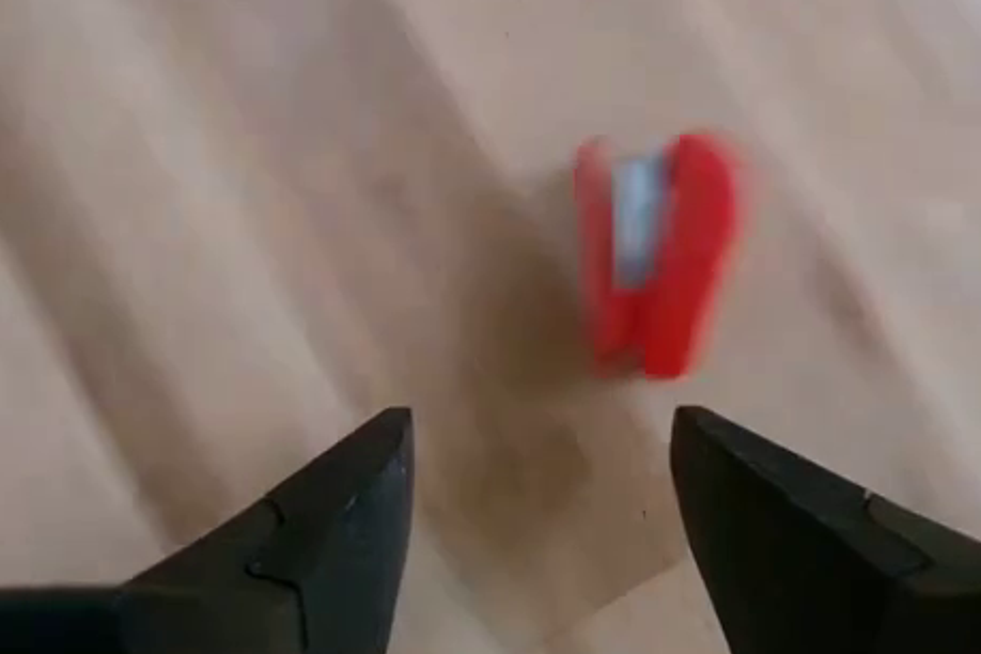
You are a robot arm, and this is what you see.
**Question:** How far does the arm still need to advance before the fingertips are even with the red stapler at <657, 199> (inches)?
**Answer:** 0.4

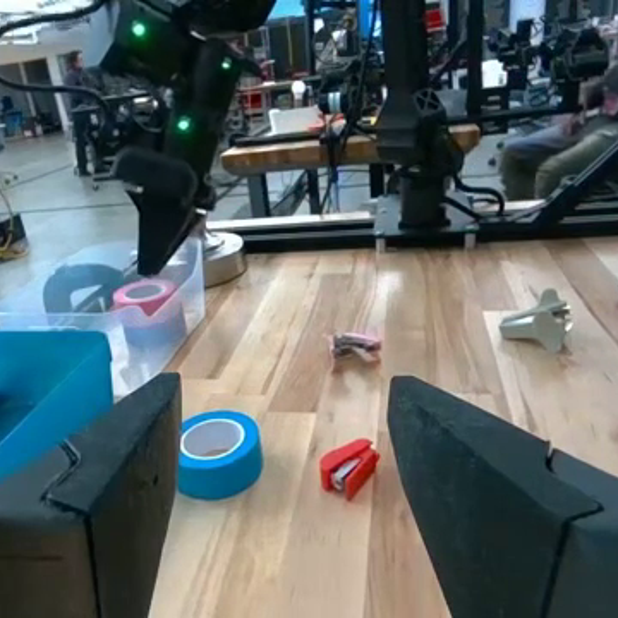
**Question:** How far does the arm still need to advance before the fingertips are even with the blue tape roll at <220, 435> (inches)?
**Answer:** 9.1

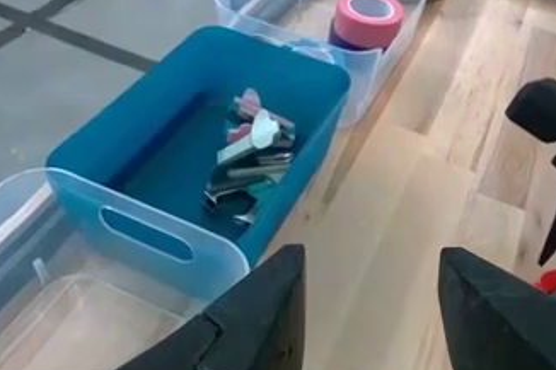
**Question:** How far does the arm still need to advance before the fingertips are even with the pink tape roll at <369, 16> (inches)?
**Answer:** 16.7

